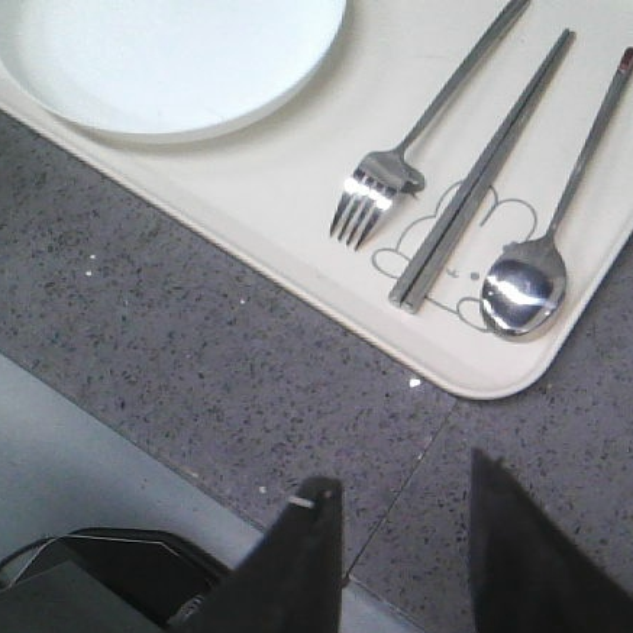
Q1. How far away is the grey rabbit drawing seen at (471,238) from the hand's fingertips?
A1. 9.6 inches

